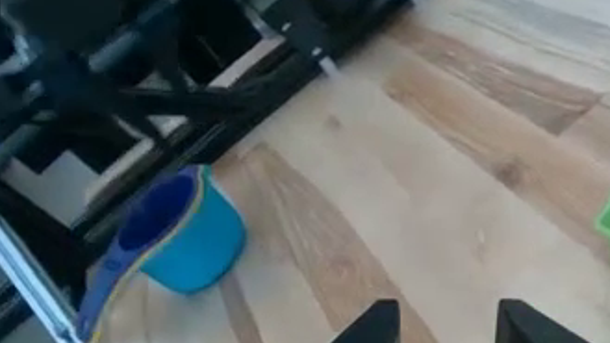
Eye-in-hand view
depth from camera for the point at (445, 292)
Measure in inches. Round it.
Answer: 13 inches.
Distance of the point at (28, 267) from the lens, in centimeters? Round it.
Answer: 54 centimeters.
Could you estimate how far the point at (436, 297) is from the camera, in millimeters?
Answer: 320 millimeters.
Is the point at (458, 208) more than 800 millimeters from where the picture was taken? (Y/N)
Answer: N.
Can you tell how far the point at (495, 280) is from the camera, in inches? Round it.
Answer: 12 inches.
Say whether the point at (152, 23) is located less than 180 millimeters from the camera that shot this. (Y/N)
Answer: N.
